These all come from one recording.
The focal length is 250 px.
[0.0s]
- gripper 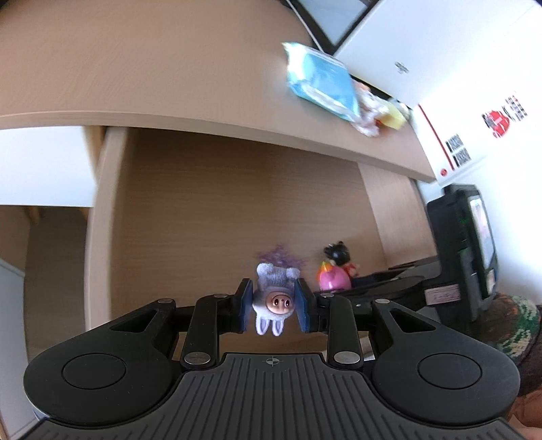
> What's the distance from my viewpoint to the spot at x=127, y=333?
~6.4cm
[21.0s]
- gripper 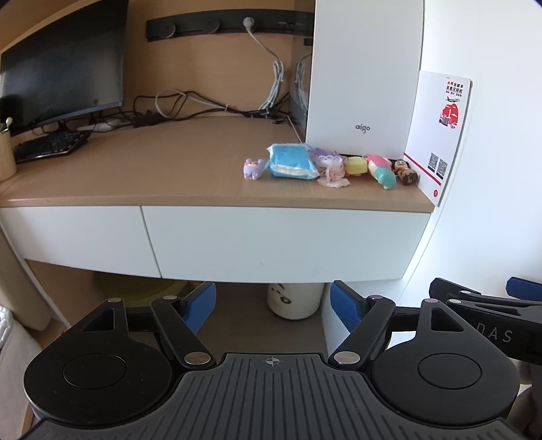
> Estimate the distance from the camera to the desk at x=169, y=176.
~36.4cm
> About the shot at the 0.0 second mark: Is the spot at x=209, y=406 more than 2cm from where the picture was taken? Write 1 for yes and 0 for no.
1
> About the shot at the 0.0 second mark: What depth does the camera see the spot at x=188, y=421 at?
~3.8cm
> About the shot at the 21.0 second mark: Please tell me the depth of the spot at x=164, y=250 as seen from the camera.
~37.4cm
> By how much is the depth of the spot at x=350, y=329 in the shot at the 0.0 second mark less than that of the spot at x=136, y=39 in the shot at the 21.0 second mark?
46.9cm
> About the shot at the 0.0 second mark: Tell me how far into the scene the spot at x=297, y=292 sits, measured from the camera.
~12.9cm
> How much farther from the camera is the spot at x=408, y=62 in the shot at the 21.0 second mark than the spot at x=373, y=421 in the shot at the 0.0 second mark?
28.5cm
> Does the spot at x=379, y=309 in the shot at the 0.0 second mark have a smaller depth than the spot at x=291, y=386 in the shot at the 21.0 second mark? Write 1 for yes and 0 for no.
0
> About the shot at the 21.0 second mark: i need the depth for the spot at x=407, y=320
~8.3cm
